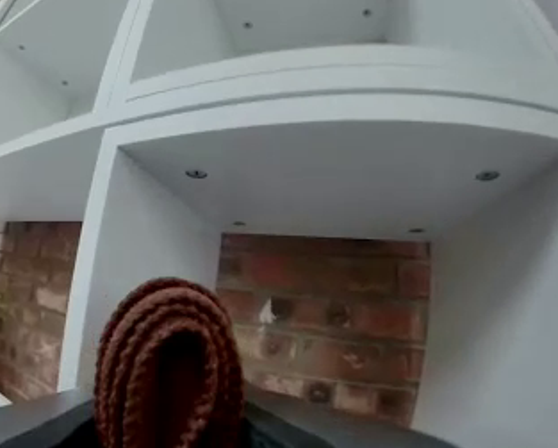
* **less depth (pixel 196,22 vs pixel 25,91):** pixel 196,22
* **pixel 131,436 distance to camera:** 5 centimeters
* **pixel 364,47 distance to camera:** 14 centimeters
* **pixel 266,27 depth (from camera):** 41 centimeters
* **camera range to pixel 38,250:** 47 centimeters
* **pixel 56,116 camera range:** 45 centimeters
